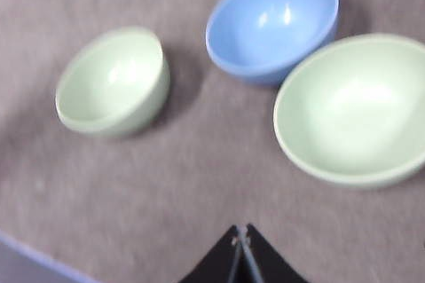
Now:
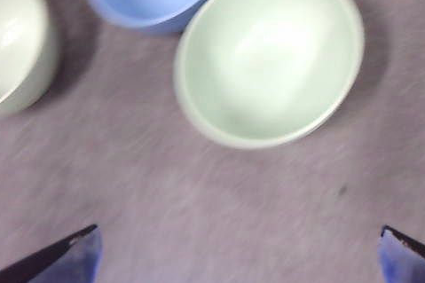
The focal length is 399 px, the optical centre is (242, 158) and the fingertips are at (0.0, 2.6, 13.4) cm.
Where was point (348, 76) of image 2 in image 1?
out of view
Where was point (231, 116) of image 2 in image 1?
[317, 156]
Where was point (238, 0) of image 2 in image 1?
[337, 60]
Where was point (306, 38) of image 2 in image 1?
[399, 100]
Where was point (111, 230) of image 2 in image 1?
[185, 246]
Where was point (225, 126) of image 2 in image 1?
[311, 161]
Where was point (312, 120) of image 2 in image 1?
[402, 163]
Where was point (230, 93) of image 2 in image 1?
[319, 138]
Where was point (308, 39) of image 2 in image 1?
[400, 101]
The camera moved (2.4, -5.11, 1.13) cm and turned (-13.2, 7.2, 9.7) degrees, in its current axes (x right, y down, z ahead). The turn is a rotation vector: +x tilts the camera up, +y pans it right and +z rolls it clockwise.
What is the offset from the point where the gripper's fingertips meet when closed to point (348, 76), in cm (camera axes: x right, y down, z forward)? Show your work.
Match in image 1: out of view, so can't triangulate
Estimated depth ≈ 27.1 cm
Right of the camera = (x − centre x) × depth / focal length = (348 − 242) × 27.1 / 399 = 7.2 cm
Down from the camera = (y − centre y) × depth / focal length = (76 − 158) × 27.1 / 399 = -5.6 cm
From the fingertips = (right, down, depth) − fingertips = (7.2, -5.6, 27.1) − (0.0, 2.6, 13.4) = (7.2, -8.2, 13.7) cm
Between the fingers? no
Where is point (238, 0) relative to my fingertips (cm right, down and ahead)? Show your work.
Match in image 1: (337, 60)
Lens distortion: small
Corrected for the turn = (337, 60) rotated by (13.2, -7.2, -9.7) degrees = (264, -54)
Disparity in y = -54 − 0 = -54 px
Pixels from centre = -54 − 158 = -212 px
Depth = (focal length × move down − pixels from centre × move ahead) / disparity = (399 × (-5.11) − (-212) × 1.13) / (-54) = (-2038.89 − (-239.56)) / (-54) = -1799.33 / (-54) = 33.3 cm
Right of the camera = (x − centre x) × depth / focal length = (238 − 242) × 33.3 / 399 = -0.3 cm
Down from the camera = (y − centre y) × depth / focal length = (0 − 158) × 33.3 / 399 = -13.2 cm
From the fingertips = (right, down, depth) − fingertips = (-0.3, -13.2, 33.3) − (0.0, 2.6, 13.4) = (-0.3, -15.8, 19.9) cm
Between the fingers? no
